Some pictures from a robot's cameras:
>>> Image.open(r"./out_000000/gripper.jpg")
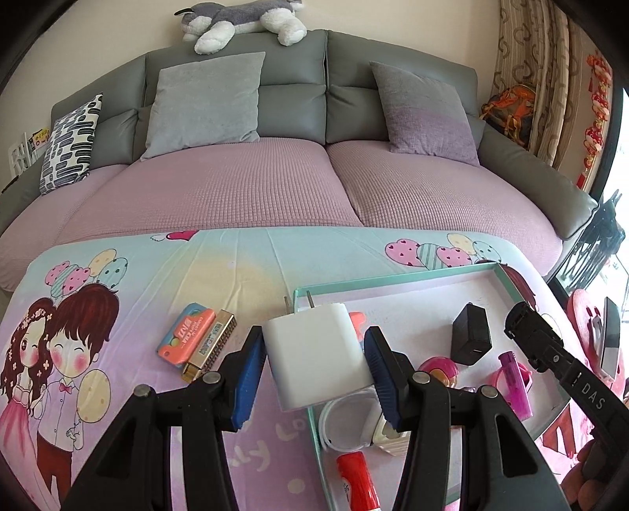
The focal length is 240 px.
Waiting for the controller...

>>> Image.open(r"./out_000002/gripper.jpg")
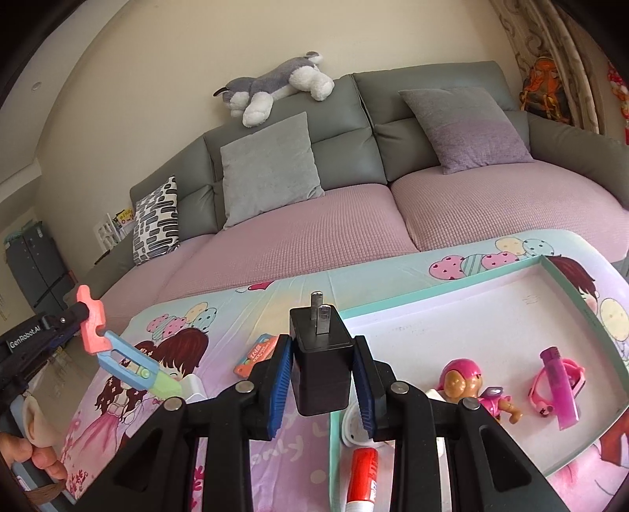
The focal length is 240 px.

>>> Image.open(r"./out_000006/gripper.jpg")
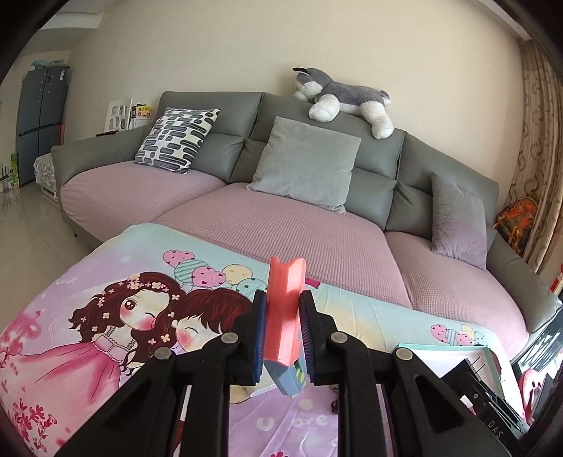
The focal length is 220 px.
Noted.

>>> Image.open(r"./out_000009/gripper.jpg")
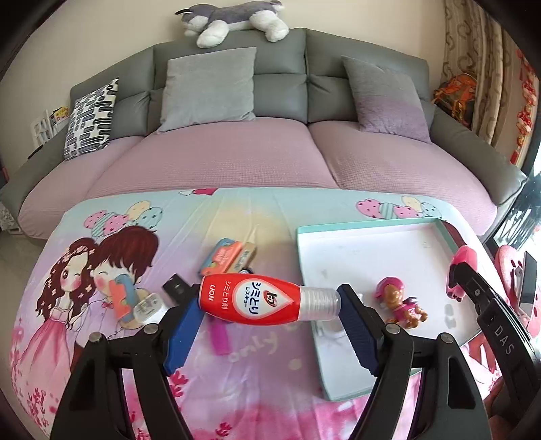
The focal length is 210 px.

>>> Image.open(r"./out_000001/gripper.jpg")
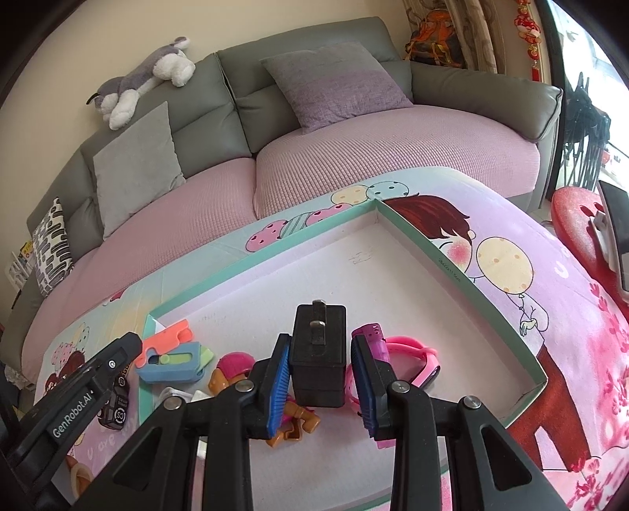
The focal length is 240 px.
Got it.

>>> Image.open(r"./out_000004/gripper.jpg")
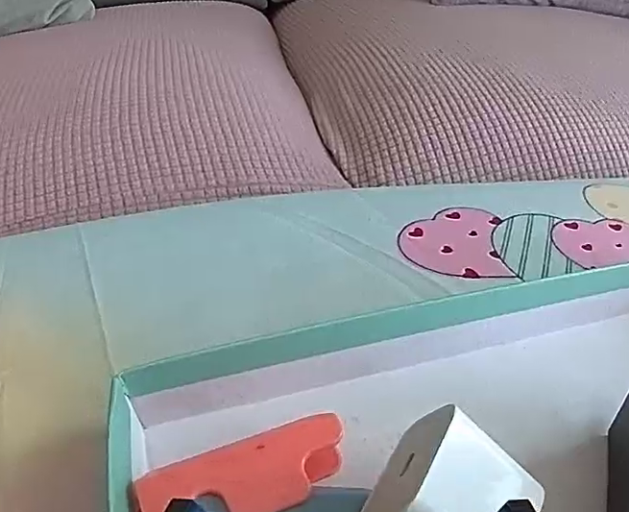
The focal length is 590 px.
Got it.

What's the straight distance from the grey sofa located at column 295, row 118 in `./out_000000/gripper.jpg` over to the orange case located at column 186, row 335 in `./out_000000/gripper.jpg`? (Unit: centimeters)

The vector from the grey sofa located at column 295, row 118 in `./out_000000/gripper.jpg` to the orange case located at column 186, row 335 in `./out_000000/gripper.jpg` has a length of 80.5 cm.

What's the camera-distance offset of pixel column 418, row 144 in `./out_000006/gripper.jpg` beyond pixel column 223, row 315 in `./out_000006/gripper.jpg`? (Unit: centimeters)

From the camera, pixel column 418, row 144 in `./out_000006/gripper.jpg` is more distant than pixel column 223, row 315 in `./out_000006/gripper.jpg` by 58.7 cm.

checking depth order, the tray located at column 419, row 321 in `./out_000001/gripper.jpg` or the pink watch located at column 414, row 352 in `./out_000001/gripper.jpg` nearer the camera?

Of the tray located at column 419, row 321 in `./out_000001/gripper.jpg` and the pink watch located at column 414, row 352 in `./out_000001/gripper.jpg`, nearest the camera position is the pink watch.

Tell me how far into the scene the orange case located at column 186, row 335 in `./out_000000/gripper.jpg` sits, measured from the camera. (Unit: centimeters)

Looking through the camera, the orange case located at column 186, row 335 in `./out_000000/gripper.jpg` is about 20.3 cm away.

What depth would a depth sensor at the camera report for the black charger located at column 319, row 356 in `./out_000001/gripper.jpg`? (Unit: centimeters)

The black charger located at column 319, row 356 in `./out_000001/gripper.jpg` lies at roughly 10.9 cm from the camera.

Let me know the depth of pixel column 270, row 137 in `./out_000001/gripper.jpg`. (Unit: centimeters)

From where the picture was taken, pixel column 270, row 137 in `./out_000001/gripper.jpg` is about 76.5 cm away.

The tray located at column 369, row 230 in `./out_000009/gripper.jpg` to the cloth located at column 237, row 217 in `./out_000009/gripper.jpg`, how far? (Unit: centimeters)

distance from the tray located at column 369, row 230 in `./out_000009/gripper.jpg` to the cloth located at column 237, row 217 in `./out_000009/gripper.jpg` is roughly 22.2 cm

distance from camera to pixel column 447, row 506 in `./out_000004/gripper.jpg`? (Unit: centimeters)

From the lens, pixel column 447, row 506 in `./out_000004/gripper.jpg` is about 14.1 cm away.

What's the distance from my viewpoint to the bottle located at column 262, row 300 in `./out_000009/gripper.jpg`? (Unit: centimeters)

The range from the camera to the bottle located at column 262, row 300 in `./out_000009/gripper.jpg` is 9.5 cm.

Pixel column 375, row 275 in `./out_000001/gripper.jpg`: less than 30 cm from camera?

yes

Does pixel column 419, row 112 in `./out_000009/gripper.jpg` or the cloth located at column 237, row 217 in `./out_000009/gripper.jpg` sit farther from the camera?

Comparing the cloth located at column 237, row 217 in `./out_000009/gripper.jpg` and pixel column 419, row 112 in `./out_000009/gripper.jpg`, the more distant object is pixel column 419, row 112 in `./out_000009/gripper.jpg`.

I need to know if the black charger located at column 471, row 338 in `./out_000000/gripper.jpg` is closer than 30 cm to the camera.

yes

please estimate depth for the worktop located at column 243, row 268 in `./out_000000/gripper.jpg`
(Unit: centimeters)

The worktop located at column 243, row 268 in `./out_000000/gripper.jpg` has a depth from the camera of 28.9 cm.

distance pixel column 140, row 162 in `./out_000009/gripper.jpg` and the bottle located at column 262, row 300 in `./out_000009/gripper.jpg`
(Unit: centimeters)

The distance from pixel column 140, row 162 in `./out_000009/gripper.jpg` to the bottle located at column 262, row 300 in `./out_000009/gripper.jpg` is 64.3 cm.

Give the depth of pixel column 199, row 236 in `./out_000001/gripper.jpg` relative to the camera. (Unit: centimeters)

Measured from the camera, pixel column 199, row 236 in `./out_000001/gripper.jpg` is 40.9 cm away.

